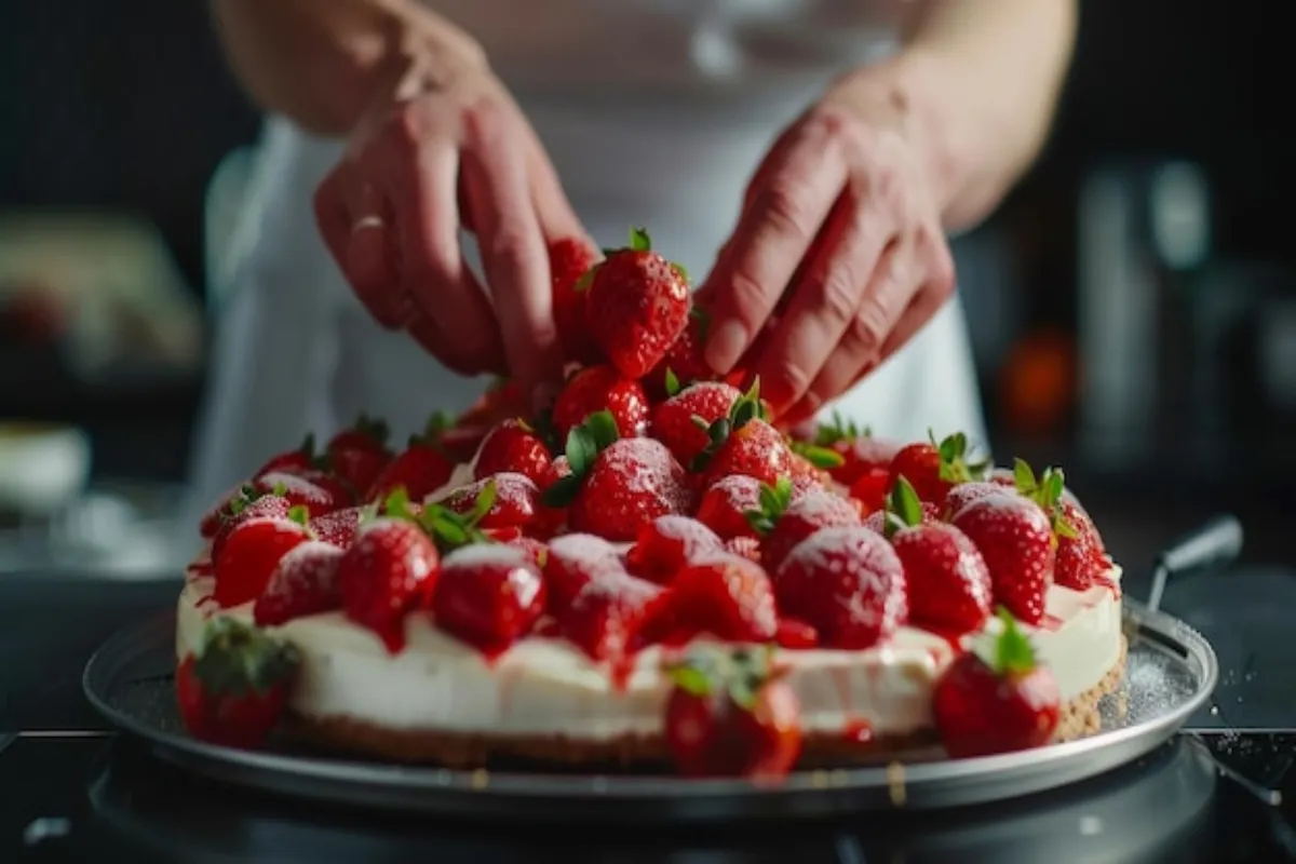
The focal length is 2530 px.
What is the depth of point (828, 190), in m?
0.866
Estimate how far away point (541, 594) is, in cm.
70.0
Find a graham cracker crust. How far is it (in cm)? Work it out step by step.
Location: (634, 746)
Edges: (297, 740), (1094, 727)
Apparent span = √((1094 − 297)² + (740 − 727)²) = 797 px
Physical span ≈ 22.1 cm
Distance = focal length × physical span / apparent span = 2530 × 22.1 / 797 = 70.2 cm
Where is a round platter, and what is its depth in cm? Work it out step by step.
Location: (542, 793)
Edges: (122, 731), (1211, 692)
Apparent span = √((1211 − 122)² + (731 − 692)²) = 1090 px
Physical span ≈ 28.3 cm
Distance = focal length × physical span / apparent span = 2530 × 28.3 / 1090 = 65.7 cm
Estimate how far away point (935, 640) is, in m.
0.710
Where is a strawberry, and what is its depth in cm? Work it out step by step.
Location: (937, 567)
Edges: (895, 485), (971, 631)
Apparent span = √((971 − 895)² + (631 − 485)²) = 165 px
Physical span ≈ 4.7 cm
Distance = focal length × physical span / apparent span = 2530 × 4.7 / 165 = 72.1 cm
